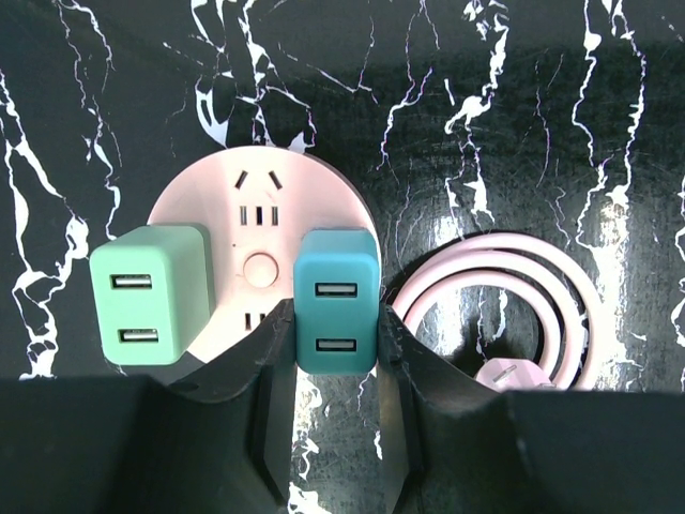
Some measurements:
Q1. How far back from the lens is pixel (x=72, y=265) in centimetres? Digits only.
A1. 20

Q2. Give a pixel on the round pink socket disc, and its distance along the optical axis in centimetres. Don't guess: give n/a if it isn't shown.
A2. (x=257, y=203), 16 cm

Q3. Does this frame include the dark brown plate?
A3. No.

